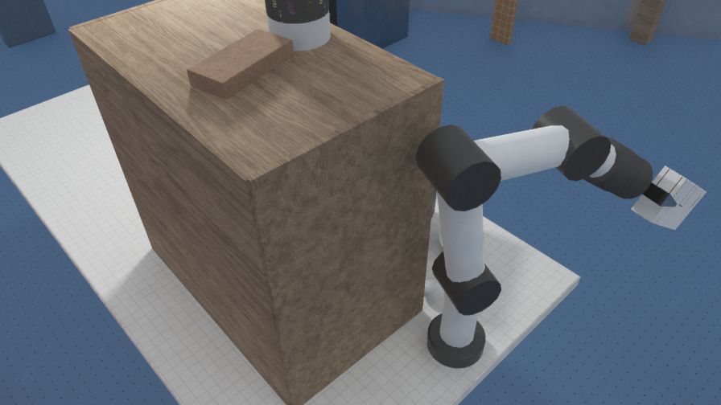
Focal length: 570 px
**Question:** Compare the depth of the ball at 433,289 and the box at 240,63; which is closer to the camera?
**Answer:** the box

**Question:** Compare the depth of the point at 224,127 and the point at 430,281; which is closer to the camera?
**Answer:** the point at 224,127

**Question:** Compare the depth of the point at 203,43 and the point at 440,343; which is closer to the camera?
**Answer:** the point at 203,43

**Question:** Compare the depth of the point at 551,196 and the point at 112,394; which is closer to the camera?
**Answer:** the point at 112,394

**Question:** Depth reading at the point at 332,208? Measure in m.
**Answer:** 0.710 m

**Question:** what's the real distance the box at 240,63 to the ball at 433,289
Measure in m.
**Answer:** 0.549 m

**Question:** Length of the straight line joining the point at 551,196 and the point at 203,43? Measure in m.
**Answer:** 2.006 m

